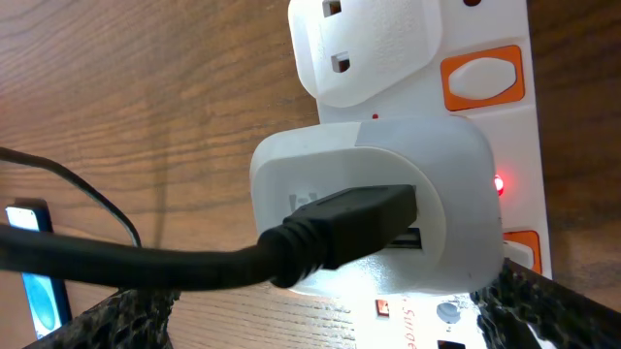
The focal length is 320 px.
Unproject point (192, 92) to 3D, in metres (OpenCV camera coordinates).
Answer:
(-0.065, -0.046, 0.179)

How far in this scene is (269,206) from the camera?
0.092 metres

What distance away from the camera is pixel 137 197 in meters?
0.221

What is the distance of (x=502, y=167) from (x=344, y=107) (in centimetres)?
5.2

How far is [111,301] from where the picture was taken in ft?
0.245

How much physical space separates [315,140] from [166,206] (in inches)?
6.24

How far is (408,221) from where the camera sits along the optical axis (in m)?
0.064

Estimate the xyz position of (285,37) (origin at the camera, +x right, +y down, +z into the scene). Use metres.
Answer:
(-0.010, -0.063, 0.145)

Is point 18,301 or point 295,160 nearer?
point 295,160

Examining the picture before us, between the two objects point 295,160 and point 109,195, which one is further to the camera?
point 109,195

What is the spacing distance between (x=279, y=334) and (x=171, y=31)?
184 millimetres

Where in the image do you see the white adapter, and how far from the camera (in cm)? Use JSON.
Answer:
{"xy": [359, 166], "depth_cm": 7.6}

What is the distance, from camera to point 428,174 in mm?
70

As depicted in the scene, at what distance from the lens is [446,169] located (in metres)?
0.069

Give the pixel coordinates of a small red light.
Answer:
(498, 182)

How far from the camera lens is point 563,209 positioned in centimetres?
10.5

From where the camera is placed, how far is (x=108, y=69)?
212mm

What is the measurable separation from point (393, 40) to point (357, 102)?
0.072ft

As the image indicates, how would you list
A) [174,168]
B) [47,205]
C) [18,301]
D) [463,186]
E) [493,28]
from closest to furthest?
[463,186] < [493,28] < [174,168] < [47,205] < [18,301]
